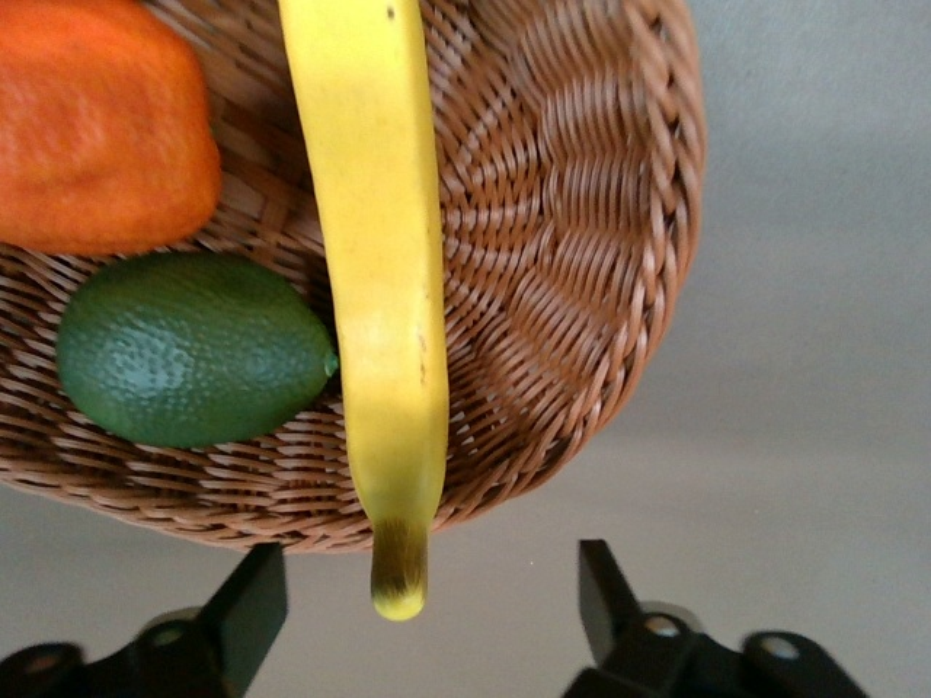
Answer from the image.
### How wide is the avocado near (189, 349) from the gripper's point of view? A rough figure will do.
8 cm

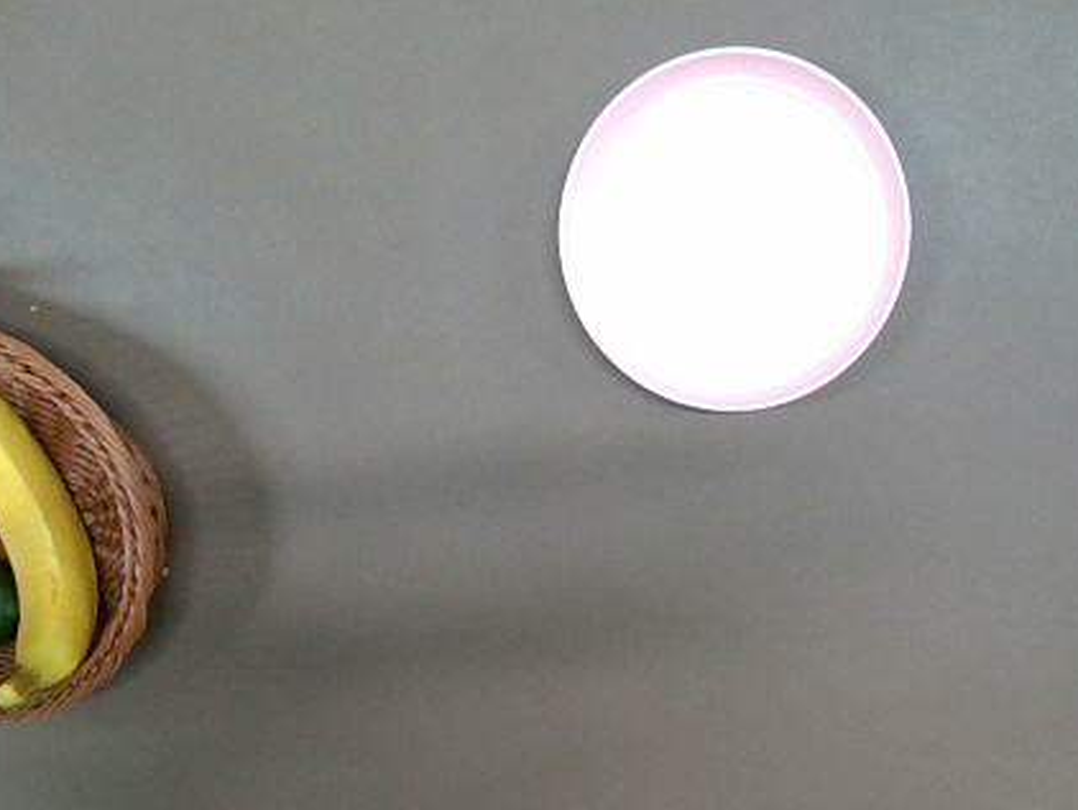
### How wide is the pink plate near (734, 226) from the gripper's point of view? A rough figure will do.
20 cm

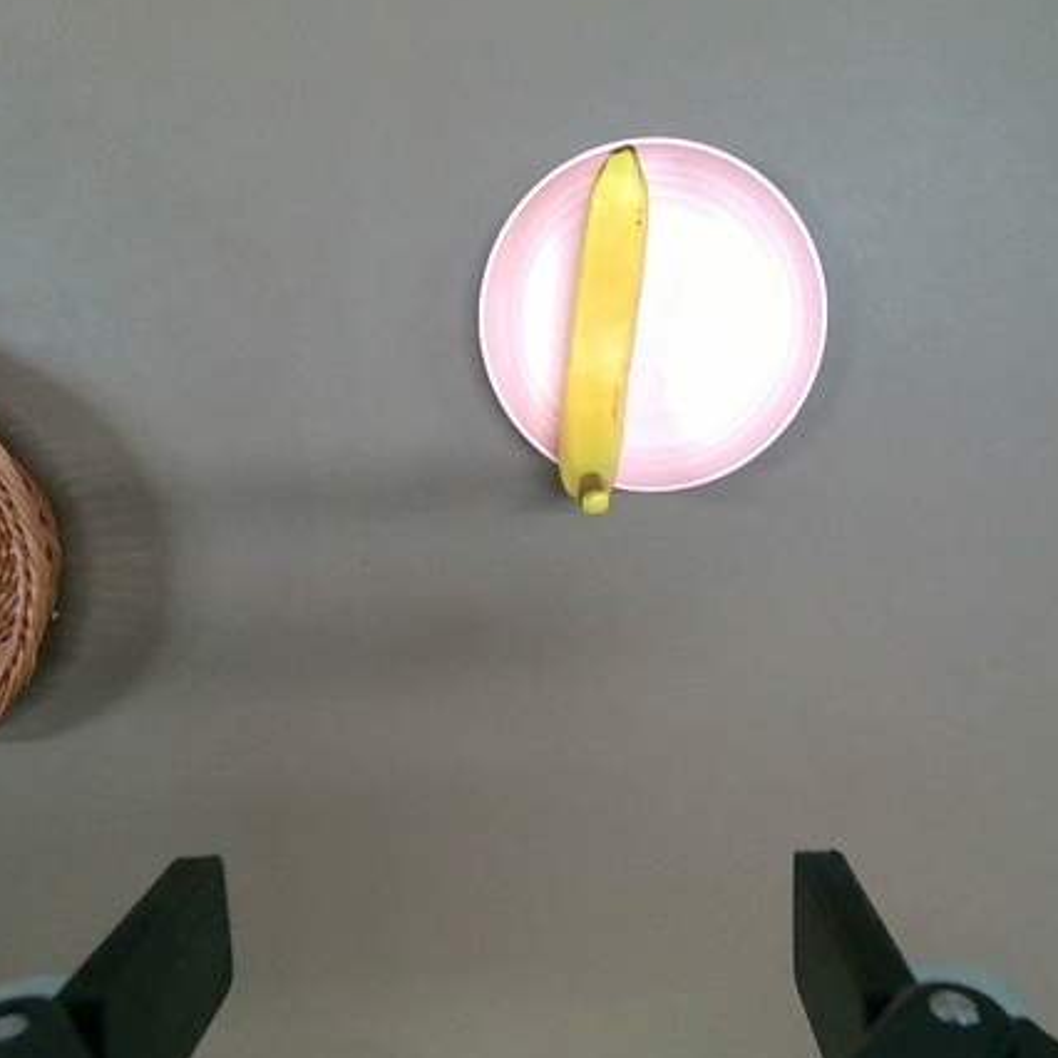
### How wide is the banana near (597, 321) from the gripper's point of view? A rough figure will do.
3 cm

